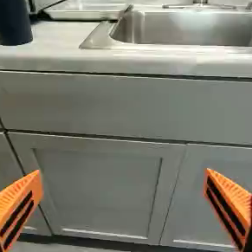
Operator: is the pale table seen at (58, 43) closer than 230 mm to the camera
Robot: no
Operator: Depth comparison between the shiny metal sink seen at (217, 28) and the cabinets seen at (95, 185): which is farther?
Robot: shiny metal sink
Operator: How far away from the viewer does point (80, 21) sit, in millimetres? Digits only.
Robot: 603
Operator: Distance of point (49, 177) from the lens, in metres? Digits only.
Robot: 0.60
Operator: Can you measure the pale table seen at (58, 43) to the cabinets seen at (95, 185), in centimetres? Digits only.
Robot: 39
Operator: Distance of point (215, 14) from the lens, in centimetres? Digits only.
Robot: 74
